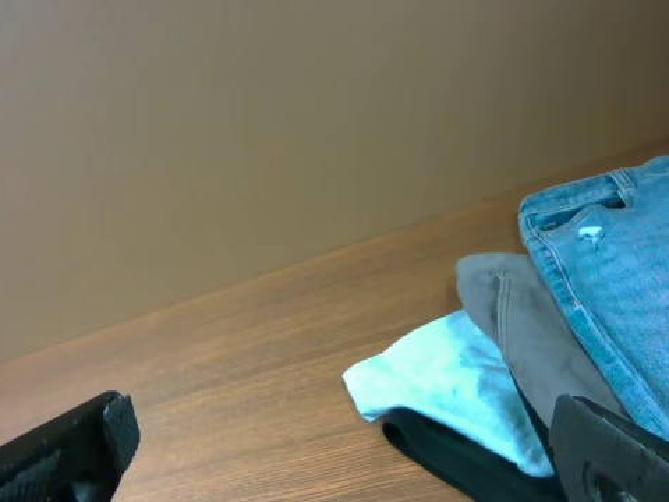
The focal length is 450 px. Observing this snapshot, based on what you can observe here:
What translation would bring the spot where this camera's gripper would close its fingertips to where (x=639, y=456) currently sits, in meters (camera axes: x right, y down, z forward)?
(0.045, -0.003, -0.026)

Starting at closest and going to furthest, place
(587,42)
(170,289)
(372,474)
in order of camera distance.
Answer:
1. (372,474)
2. (587,42)
3. (170,289)

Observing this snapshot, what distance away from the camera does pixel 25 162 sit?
597mm

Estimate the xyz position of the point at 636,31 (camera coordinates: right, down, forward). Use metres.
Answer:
(0.345, -0.251, 0.504)

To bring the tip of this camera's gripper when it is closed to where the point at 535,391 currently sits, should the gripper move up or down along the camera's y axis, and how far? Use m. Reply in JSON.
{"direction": "down", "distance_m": 0.046}

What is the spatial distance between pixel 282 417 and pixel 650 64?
568mm

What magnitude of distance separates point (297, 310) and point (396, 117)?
0.264 m

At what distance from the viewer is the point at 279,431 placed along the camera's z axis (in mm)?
372

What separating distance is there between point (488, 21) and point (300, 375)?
1.432 ft

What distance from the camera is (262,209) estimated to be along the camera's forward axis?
2.034 ft

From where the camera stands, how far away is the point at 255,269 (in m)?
0.664

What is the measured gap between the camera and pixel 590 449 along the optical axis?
0.081m

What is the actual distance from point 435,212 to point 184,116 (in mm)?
348

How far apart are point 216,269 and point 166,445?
0.295 metres

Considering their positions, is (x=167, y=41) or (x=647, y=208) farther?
(x=167, y=41)

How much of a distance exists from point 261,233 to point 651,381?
49.2 centimetres

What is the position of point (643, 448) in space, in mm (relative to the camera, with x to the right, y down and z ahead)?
(48, 30, 68)

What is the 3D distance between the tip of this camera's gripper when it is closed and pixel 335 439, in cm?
26.9

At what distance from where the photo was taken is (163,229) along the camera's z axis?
2.093 feet

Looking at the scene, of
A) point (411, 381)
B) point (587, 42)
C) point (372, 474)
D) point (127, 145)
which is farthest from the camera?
point (127, 145)

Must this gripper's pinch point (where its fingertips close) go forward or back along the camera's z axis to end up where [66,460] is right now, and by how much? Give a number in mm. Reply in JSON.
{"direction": "back", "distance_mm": 21}

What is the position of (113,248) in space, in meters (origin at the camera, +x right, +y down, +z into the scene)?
(-0.317, -0.003, 0.655)

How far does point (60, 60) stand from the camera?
1.762 feet

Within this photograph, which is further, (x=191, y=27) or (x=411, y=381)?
(x=191, y=27)

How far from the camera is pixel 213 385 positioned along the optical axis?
465 mm

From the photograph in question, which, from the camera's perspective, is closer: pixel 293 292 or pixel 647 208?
pixel 647 208

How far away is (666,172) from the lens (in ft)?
1.352
